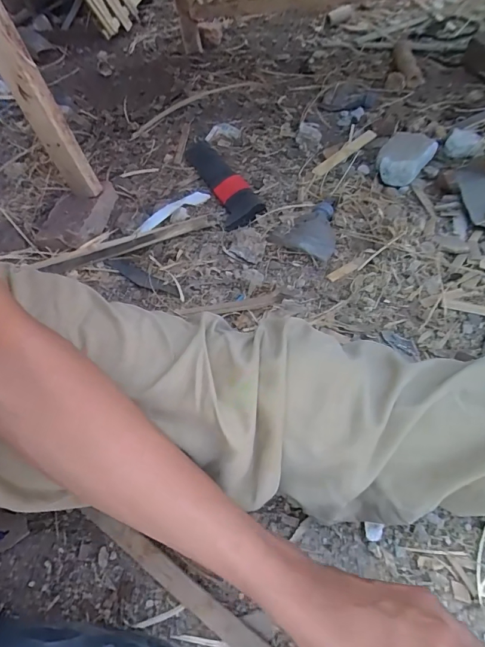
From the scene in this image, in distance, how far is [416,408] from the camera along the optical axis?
34.3cm

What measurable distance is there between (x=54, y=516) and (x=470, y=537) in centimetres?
42.2

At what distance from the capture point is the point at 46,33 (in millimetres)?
1327

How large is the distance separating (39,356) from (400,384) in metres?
0.290

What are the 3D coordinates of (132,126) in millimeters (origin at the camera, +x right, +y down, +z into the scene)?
(-255, -455, 928)

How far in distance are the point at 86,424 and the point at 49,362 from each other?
1.95 inches

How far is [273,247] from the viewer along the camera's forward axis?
25.49 inches

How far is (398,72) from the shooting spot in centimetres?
98.8

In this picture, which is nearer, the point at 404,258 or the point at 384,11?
the point at 404,258

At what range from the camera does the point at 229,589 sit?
38.1 cm

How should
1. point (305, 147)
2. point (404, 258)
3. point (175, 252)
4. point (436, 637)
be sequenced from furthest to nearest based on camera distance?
point (305, 147), point (175, 252), point (404, 258), point (436, 637)

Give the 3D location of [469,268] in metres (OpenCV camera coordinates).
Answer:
(0.325, -0.078, 0.575)

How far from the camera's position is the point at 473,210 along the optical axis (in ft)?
2.168

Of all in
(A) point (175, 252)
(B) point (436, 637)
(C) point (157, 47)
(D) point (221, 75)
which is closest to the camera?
(B) point (436, 637)

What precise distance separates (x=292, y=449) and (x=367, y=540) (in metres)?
0.147

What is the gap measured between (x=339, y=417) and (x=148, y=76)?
1139 millimetres

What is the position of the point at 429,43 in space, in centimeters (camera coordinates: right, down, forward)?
(54.6, -81.6, 117.3)

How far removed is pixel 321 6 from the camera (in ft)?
3.799

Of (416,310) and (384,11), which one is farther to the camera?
(384,11)

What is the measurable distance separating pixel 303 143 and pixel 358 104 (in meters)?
0.208

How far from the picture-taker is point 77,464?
0.910ft

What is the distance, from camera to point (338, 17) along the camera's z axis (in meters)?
1.311

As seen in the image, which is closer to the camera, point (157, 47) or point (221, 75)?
point (221, 75)
